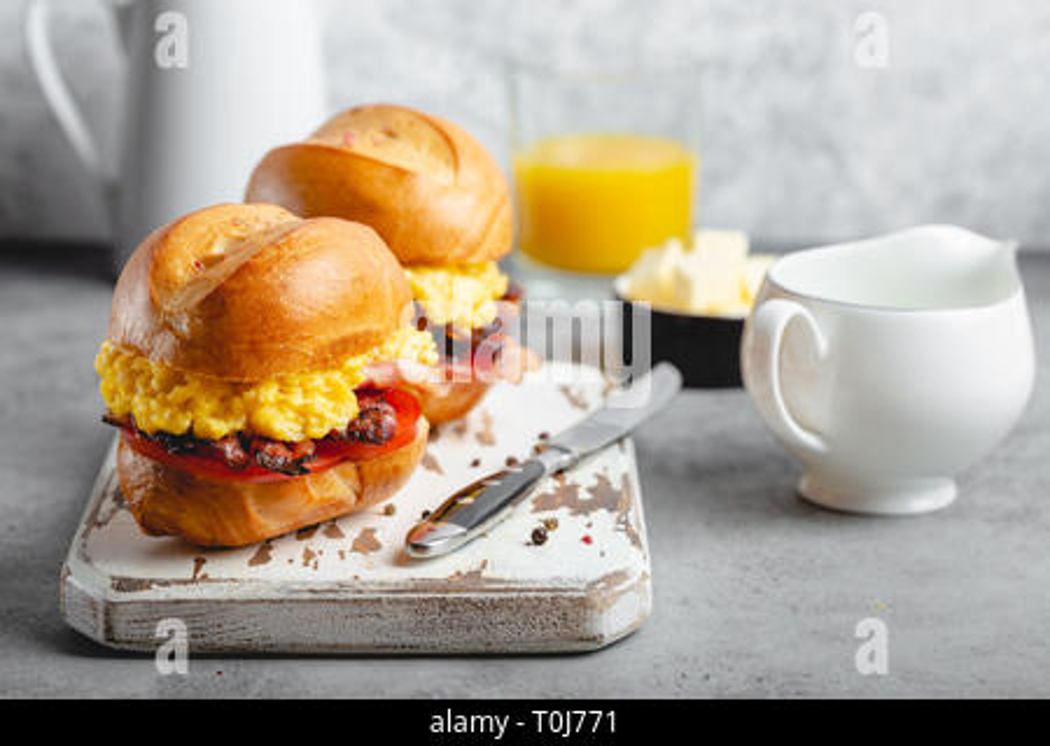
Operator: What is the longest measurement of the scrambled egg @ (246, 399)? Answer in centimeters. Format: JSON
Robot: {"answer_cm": 9.7}
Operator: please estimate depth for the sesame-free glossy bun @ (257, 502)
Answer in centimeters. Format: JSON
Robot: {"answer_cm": 63.4}
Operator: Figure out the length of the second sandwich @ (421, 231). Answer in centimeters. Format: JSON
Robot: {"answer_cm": 10.9}
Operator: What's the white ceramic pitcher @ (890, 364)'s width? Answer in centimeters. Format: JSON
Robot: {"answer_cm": 9.6}
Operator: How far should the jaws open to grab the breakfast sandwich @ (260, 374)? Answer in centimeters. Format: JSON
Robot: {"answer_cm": 9.7}
